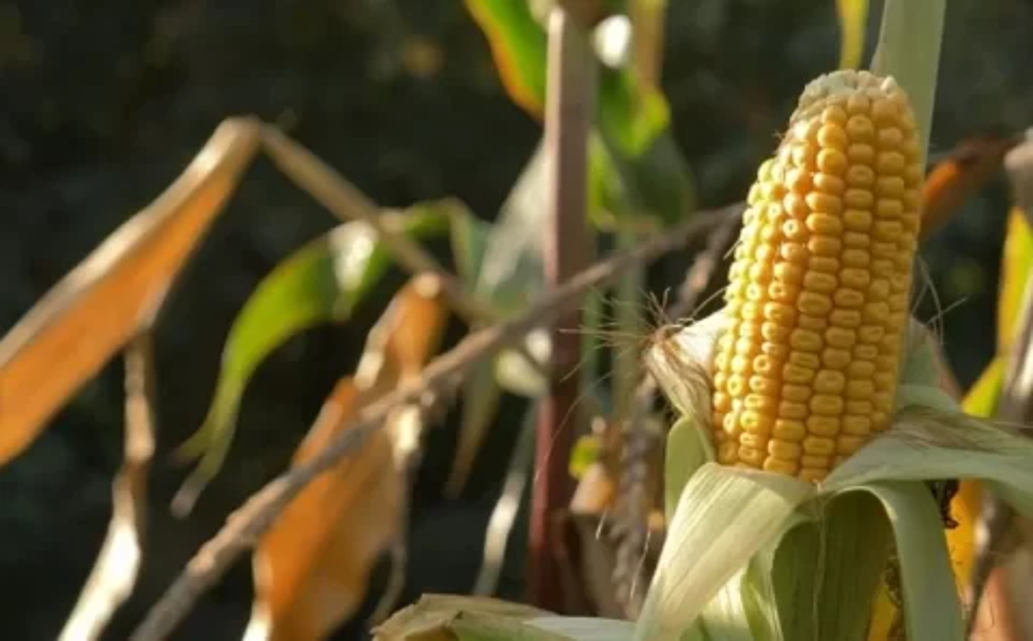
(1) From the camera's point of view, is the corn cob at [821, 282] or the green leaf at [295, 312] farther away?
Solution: The more distant is the green leaf.
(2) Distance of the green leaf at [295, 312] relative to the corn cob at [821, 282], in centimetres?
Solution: It comes to 48 centimetres.
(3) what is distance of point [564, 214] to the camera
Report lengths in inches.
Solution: About 38 inches from the camera.
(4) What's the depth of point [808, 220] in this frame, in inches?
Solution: Somewhere near 25 inches.
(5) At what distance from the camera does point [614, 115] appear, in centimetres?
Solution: Its depth is about 102 centimetres.
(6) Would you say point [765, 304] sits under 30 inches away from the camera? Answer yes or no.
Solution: Yes
